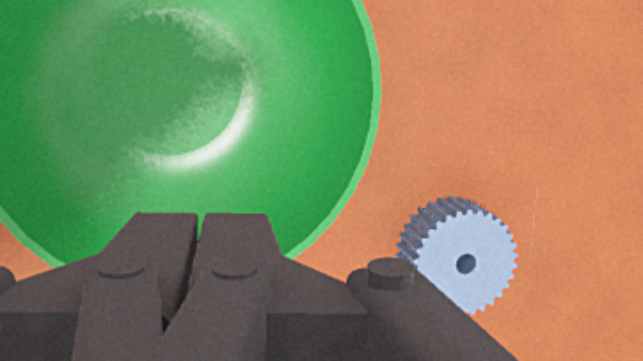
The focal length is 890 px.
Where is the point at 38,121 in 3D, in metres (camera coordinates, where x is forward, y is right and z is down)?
(0.308, -0.098, -0.020)

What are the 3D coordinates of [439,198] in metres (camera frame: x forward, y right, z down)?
(0.366, 0.048, 0.007)

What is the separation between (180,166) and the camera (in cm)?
33.2

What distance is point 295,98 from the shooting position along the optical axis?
33.0cm

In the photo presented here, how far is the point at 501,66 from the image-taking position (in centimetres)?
36.0

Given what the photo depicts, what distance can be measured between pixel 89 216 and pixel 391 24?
13.4 cm

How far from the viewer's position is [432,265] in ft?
1.152

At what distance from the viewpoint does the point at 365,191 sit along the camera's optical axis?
35.9 centimetres

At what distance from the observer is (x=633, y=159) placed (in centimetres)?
38.7

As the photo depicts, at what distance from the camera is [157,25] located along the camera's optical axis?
0.318 meters

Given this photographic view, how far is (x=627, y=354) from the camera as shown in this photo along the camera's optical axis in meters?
0.413

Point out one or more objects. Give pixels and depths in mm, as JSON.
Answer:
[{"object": "gear", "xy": [460, 251], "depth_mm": 353}, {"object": "bowl", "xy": [166, 70], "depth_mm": 322}]
